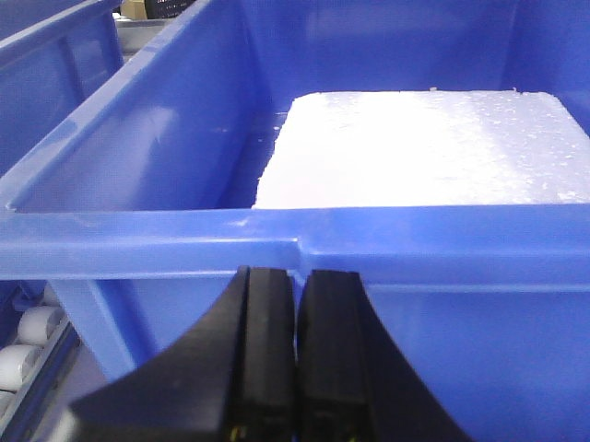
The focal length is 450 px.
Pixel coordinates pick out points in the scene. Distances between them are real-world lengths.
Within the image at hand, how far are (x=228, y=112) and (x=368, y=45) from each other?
0.203 meters

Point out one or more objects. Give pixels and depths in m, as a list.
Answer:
- blue crate (185, 239): 0.143 m

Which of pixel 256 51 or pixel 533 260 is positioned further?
pixel 256 51

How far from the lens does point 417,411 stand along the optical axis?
6.8 cm

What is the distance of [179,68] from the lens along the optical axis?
0.339 metres

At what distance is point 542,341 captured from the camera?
0.167 m

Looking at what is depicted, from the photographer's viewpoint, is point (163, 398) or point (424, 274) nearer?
point (163, 398)

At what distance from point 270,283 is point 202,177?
29.1 centimetres

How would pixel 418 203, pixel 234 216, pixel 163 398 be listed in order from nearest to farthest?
pixel 163 398 < pixel 234 216 < pixel 418 203

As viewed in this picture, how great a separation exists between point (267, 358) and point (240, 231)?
0.063 meters

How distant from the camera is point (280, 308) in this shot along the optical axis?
0.327 feet

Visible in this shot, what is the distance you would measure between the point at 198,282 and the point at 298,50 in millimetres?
450

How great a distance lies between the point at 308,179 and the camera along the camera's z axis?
33.2cm

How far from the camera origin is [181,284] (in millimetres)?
169

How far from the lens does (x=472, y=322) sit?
162mm

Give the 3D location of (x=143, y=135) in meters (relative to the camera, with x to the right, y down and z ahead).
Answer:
(-0.084, -0.039, 0.272)

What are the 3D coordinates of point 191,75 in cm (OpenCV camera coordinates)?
(-7.4, -10.1, 36.5)

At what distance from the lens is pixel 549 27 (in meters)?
0.449
